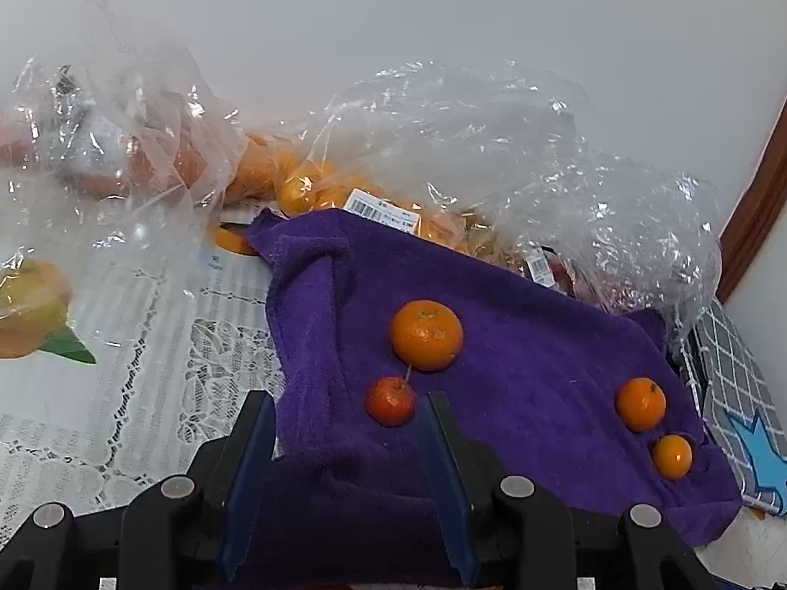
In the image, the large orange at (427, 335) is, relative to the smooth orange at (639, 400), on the left.
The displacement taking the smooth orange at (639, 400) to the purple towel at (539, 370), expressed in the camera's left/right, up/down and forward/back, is 78 mm left, 24 mm up and 26 mm forward.
